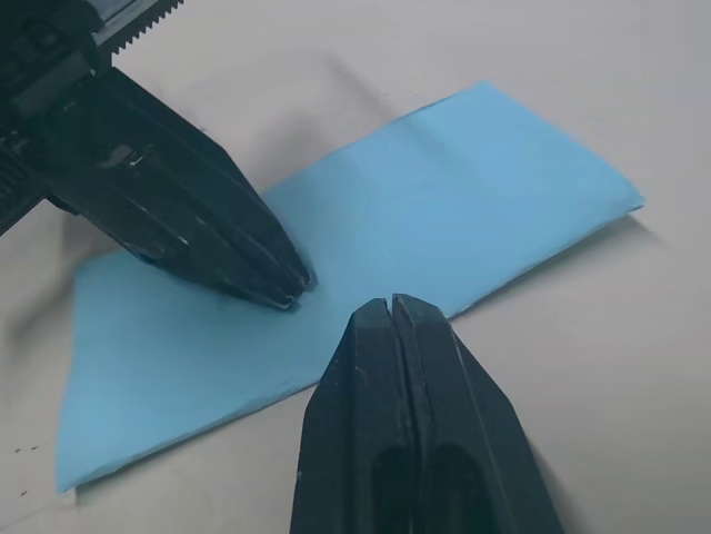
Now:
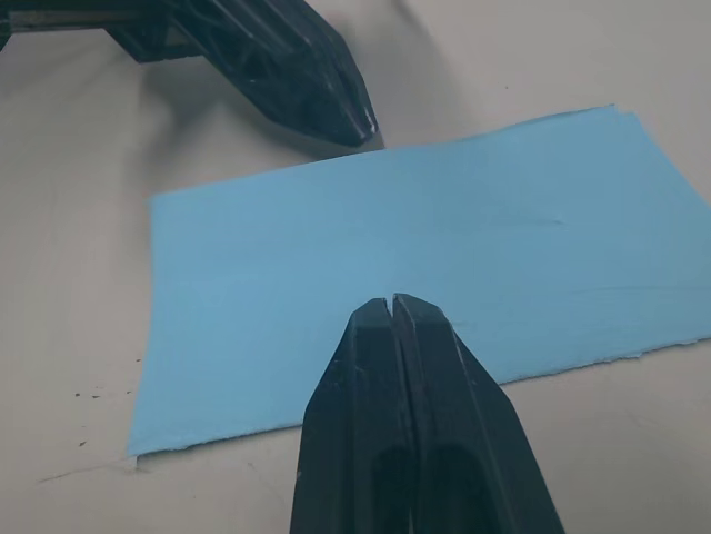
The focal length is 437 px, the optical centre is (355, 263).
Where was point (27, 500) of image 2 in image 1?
out of view
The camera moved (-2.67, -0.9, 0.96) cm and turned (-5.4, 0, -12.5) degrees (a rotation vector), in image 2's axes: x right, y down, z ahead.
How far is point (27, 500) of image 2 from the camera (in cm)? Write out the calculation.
In image 1: out of view, so can't triangulate
Depth ≈ 9.0 cm
